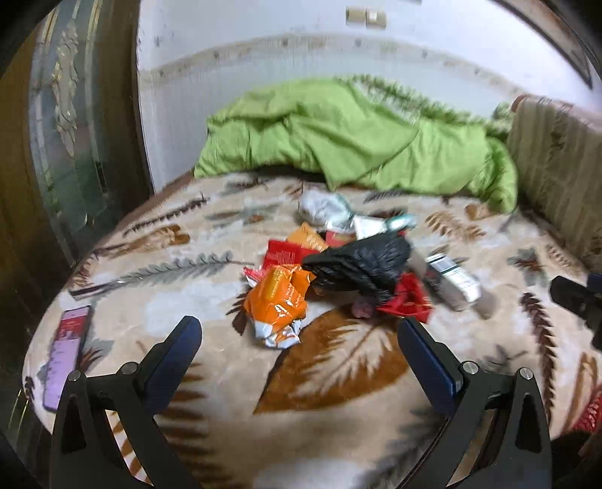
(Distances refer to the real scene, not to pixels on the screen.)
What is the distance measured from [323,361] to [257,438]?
90 mm

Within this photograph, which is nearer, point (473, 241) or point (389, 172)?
point (473, 241)

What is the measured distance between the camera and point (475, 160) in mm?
516

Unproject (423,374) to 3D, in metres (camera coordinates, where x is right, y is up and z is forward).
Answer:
(0.051, -0.051, 0.075)

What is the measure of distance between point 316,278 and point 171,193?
0.57m

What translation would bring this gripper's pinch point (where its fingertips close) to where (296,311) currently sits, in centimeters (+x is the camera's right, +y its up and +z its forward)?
(-0.3, -1.5, 5.4)

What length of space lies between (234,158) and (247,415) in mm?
645

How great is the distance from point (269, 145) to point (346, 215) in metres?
0.31

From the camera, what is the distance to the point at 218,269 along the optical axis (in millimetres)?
305

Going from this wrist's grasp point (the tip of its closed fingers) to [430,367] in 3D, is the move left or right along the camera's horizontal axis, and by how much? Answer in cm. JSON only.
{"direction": "right", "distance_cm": 5.0}

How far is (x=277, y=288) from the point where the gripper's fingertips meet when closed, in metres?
0.06

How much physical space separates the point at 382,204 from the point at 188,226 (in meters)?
0.42

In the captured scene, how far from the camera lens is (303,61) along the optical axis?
692mm

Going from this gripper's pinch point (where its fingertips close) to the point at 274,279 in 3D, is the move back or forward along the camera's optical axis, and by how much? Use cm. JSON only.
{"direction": "forward", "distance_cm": 6.2}

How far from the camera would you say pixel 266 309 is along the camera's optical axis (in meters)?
0.18

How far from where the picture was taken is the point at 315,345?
0.20 metres

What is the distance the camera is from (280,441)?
126 mm

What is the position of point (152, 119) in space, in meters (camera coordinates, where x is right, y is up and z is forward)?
(-0.701, 0.622, 0.803)

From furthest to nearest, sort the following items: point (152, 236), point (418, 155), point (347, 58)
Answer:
point (347, 58)
point (418, 155)
point (152, 236)

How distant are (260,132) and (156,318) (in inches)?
21.46

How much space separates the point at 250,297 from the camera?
20.7cm

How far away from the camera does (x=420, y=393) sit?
0.15m

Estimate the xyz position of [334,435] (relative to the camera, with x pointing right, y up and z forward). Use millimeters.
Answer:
(26, -136, 129)

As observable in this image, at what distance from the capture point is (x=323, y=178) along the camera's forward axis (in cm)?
60.9

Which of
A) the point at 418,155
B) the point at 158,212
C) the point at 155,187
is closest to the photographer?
the point at 158,212

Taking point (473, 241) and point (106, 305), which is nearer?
point (106, 305)

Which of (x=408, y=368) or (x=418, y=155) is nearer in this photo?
(x=408, y=368)
